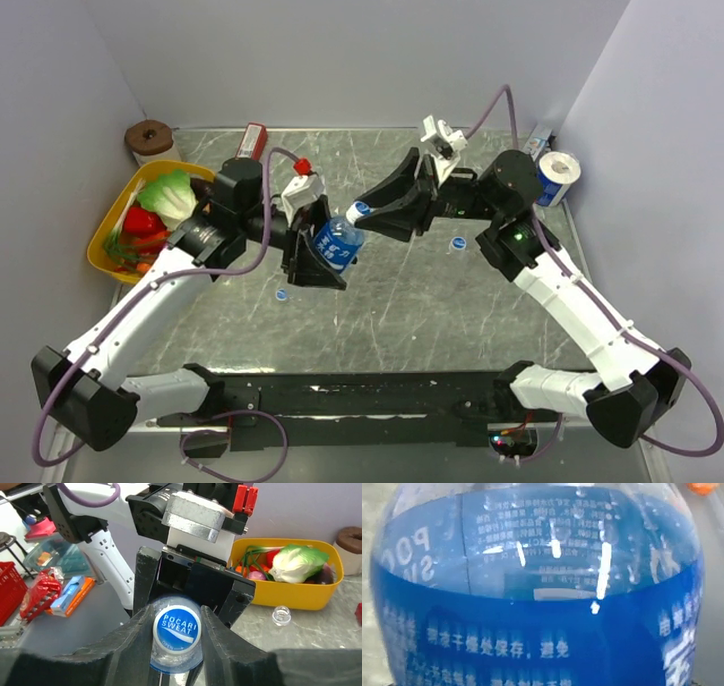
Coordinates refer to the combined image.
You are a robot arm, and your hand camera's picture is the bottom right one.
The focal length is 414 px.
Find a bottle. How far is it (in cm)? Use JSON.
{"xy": [544, 660], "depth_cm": 5.4}
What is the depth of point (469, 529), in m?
0.057
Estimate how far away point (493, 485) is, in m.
0.060
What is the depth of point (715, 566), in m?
0.776
